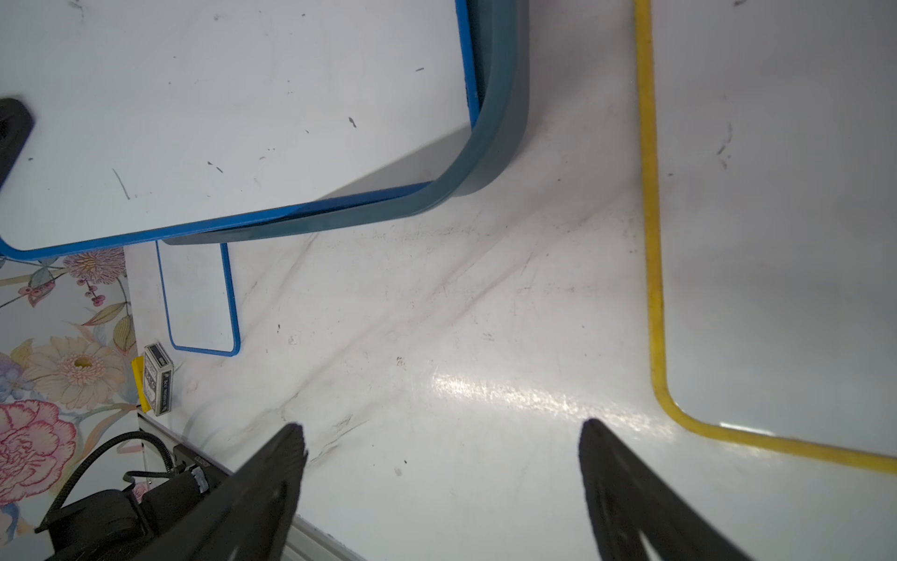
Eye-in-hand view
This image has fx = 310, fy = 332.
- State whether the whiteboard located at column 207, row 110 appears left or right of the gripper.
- Left
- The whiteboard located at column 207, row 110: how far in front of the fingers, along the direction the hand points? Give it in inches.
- 5.1 inches
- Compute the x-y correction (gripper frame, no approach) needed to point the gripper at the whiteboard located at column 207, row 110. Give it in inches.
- Left by 5.2 inches and up by 3.3 inches
